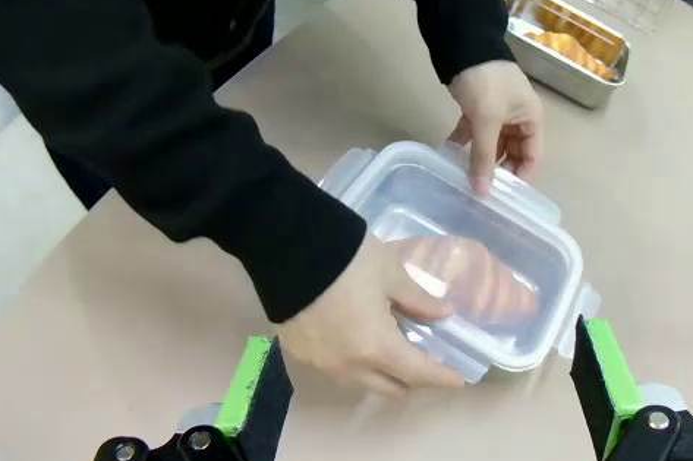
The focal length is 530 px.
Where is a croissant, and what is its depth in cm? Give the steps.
Location: (487, 294)
Edge pixels: (419, 237), (524, 322)
Span in pixels = √((524 - 419)² + (322 - 237)²) = 135 px
True span ≈ 11.4 cm
Depth = focal length · true span / span in pixels = 530 · 11.4 / 135 = 44.8 cm
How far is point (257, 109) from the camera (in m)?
0.530
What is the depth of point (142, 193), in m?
0.276
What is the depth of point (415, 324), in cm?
38.3
